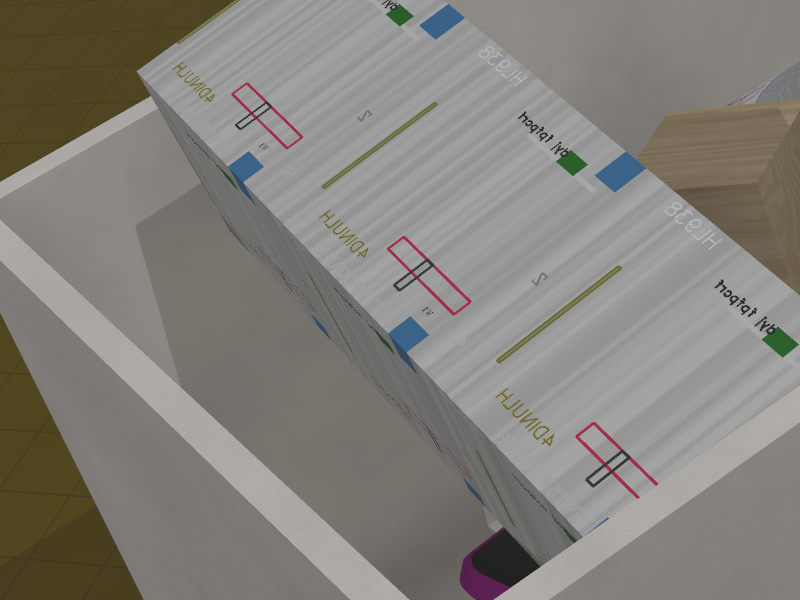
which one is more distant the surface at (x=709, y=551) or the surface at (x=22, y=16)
The surface at (x=22, y=16)
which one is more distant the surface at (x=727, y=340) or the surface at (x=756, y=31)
The surface at (x=756, y=31)
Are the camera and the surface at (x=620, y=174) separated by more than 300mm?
Yes
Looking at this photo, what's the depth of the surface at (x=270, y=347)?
665mm
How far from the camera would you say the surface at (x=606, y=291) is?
465mm
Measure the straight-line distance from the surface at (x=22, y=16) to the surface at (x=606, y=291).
807mm
